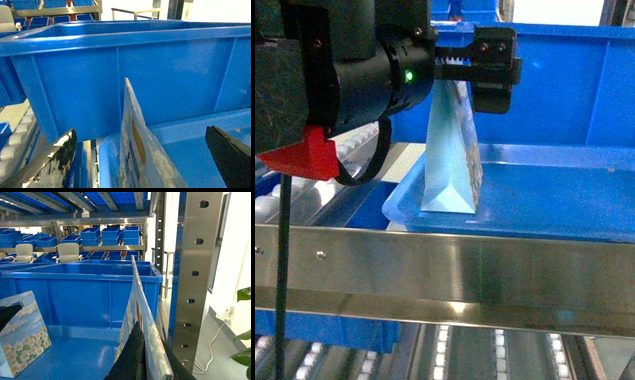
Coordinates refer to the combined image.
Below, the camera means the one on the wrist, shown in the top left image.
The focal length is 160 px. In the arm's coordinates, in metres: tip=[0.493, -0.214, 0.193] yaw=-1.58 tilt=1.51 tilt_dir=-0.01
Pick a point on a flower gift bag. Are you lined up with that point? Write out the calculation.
Flower gift bag: pixel (138, 160)
Spot straight below the gripper: (142, 135)
Offset right in the image ≈ -0.002 m
Offset up in the image ≈ 0.001 m
Image right, in the arm's axes = (cos(yaw), sin(yaw)) = (cos(-1.58), sin(-1.58)) = (-0.009, -1.000)
Image up, in the arm's axes = (-sin(yaw), cos(yaw)) = (1.000, -0.009)
Move = offset right × image right + offset up × image up = -0.002 × (-0.009, -1.000) + 0.001 × (1.000, -0.009) = (0.001, 0.002) m
Goal = tip + move = (0.493, -0.214) + (0.001, 0.002) = (0.494, -0.212) m
Distance to move = √(0.001² + 0.002²) = 0.002 m
Lined up (within 0.02 m)? 0.002 < 0.02, so yes
